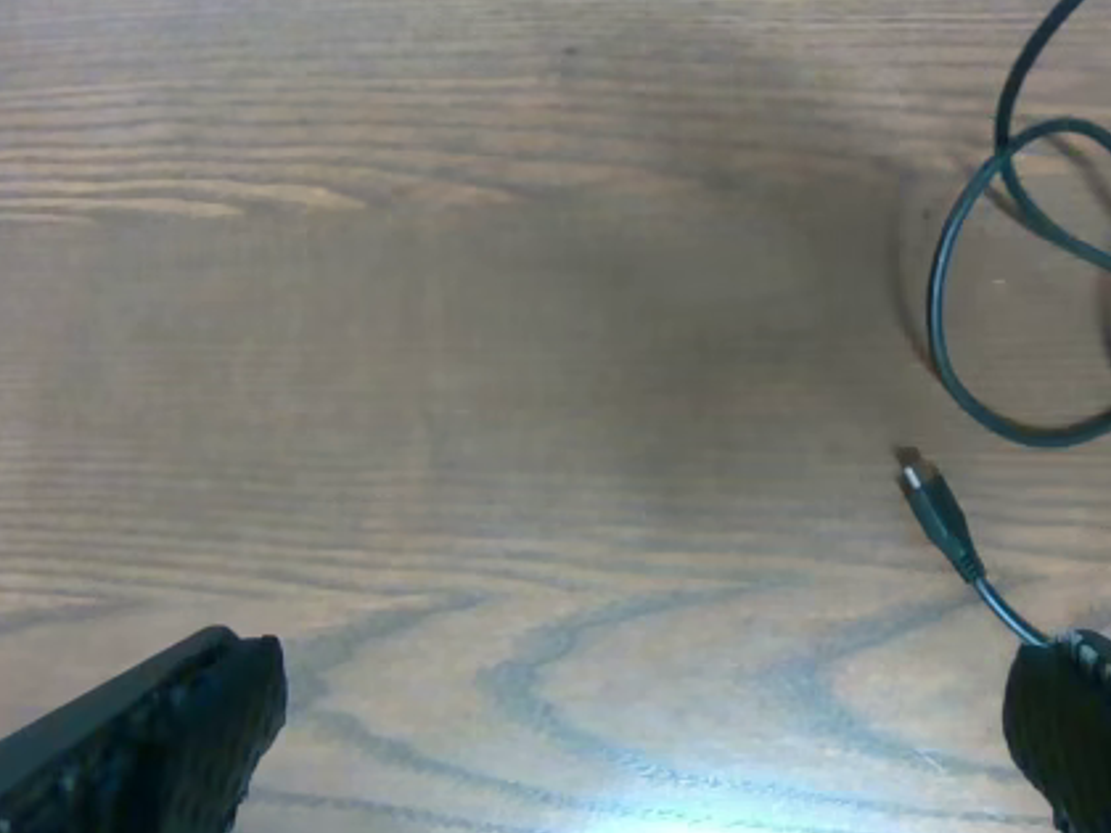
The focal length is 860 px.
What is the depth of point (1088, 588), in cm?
33.8
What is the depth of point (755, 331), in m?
0.38
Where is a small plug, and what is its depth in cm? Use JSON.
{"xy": [929, 498], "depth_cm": 35.0}
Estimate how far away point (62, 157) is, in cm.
42.8
